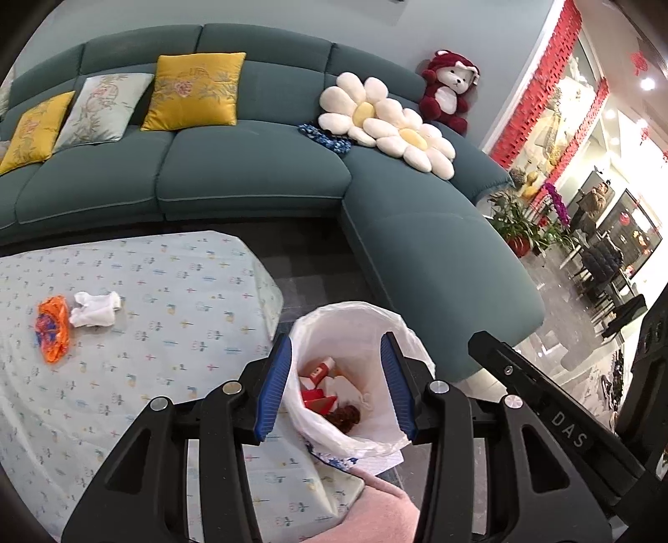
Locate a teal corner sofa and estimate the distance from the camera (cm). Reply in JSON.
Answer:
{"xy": [250, 167], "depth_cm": 77.8}

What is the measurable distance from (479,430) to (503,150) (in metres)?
2.005

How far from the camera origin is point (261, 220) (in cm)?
119.2

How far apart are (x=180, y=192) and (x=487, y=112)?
1.817m

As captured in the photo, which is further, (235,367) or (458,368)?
(458,368)

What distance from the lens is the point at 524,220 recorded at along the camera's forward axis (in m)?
1.464

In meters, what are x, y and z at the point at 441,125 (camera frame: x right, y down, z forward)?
(0.707, -0.965, 1.406)

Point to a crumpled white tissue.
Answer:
[94,313]

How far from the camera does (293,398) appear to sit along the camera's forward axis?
28.9 cm

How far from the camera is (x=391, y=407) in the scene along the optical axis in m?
0.442

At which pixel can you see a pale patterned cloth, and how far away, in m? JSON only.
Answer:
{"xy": [167, 300], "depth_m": 0.351}

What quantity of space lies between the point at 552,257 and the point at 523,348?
2.642 m

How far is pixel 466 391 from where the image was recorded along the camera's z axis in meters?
0.933

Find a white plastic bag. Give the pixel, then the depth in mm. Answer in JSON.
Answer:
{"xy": [359, 330], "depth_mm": 471}

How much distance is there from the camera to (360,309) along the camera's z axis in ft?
1.435

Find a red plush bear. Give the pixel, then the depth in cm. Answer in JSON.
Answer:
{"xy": [449, 90], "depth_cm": 131.1}

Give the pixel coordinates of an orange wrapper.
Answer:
[52,330]

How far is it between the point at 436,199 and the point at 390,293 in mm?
503

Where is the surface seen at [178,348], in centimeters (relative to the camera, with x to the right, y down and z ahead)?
(-22.8, 11.3, 31.3)

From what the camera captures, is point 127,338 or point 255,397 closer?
point 255,397

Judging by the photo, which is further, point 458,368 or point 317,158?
point 317,158

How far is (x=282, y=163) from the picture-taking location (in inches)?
32.66

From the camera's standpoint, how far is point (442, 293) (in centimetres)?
63.5
